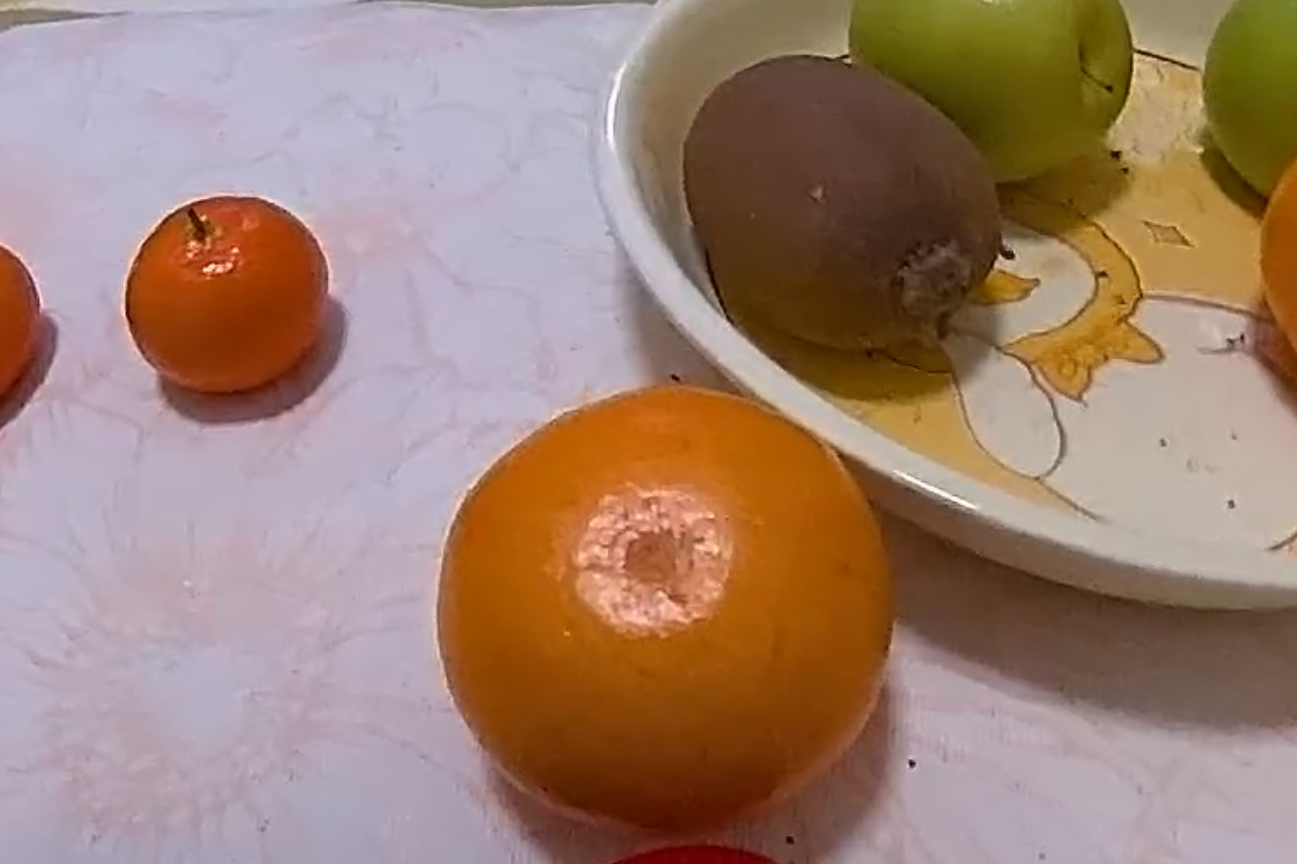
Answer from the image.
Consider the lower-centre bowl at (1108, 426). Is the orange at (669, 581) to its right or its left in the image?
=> left
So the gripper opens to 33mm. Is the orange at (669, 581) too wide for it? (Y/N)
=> Y
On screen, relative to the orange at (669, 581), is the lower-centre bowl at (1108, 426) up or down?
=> up
